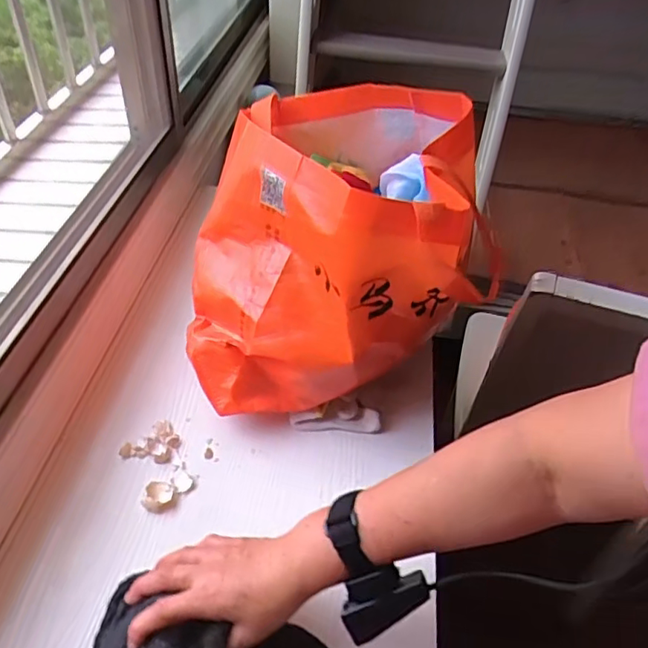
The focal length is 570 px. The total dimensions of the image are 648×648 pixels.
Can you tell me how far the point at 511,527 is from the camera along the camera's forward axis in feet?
1.36

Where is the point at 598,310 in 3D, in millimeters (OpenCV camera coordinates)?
(321, -16, 669)

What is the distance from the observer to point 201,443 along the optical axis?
0.66m

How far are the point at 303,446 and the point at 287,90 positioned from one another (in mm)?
1123

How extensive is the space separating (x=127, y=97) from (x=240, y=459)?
2.127 feet

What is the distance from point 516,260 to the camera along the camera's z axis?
5.544ft

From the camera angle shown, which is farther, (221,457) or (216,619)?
(221,457)

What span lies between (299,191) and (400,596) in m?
0.36

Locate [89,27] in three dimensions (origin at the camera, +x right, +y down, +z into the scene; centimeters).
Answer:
(-50.5, -64.0, 123.2)

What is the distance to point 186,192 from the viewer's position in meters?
1.02

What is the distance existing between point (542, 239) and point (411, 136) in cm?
108.0

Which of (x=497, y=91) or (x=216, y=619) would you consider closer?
(x=216, y=619)

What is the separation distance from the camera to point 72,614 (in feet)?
1.82

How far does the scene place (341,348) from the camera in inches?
22.58

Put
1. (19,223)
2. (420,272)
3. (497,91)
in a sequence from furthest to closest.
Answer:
(497,91) → (19,223) → (420,272)

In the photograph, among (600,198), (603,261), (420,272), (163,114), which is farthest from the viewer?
(600,198)

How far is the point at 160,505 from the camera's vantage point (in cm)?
59.7

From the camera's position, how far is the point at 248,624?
45.6 centimetres

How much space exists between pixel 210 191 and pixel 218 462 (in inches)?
22.40

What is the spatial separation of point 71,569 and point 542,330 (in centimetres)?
59.7

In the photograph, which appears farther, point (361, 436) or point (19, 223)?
point (19, 223)

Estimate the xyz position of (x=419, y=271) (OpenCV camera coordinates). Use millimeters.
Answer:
(87, -48, 518)

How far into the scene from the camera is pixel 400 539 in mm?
431
